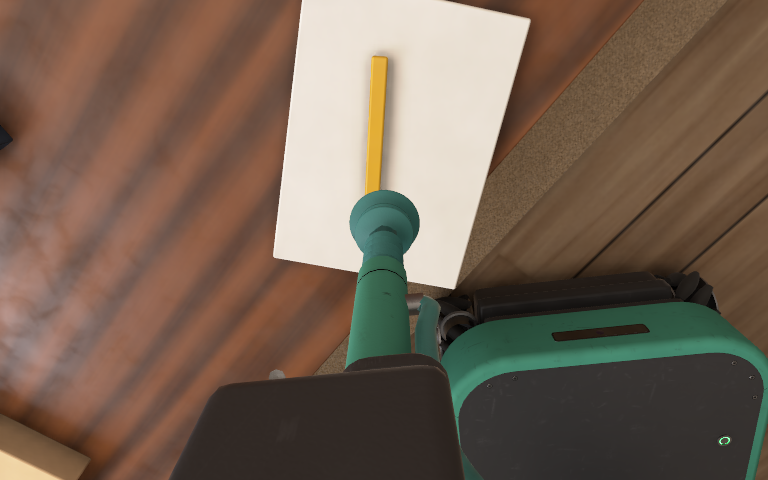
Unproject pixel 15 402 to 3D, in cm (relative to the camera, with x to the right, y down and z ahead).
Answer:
(-37.4, 16.5, 50.2)

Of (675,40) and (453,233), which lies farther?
(675,40)

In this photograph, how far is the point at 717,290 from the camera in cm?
96.0

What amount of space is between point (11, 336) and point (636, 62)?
900mm

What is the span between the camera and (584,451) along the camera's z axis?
0.78 m

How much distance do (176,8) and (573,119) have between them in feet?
2.16

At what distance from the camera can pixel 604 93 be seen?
2.643 ft

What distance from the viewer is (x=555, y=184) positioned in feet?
2.89

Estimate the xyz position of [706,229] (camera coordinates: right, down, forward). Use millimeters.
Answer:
(593, -19, 910)

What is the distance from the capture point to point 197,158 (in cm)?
40.0

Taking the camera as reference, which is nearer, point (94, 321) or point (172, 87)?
point (172, 87)

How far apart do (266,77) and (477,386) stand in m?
0.55

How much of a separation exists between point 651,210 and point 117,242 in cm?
85.7

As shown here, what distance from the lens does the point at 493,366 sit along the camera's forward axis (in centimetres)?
72.3

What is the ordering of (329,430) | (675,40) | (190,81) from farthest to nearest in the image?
(675,40) > (190,81) > (329,430)

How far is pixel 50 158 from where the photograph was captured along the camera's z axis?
401 millimetres

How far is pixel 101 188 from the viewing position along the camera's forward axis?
0.41m

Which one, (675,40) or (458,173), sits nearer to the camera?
(458,173)

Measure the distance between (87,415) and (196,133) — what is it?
0.33m

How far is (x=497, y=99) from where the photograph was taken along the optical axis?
367 mm

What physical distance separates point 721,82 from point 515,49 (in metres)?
0.66

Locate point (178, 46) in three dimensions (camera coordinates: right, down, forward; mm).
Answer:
(-152, -143, 367)

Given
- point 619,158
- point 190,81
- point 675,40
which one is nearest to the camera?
point 190,81
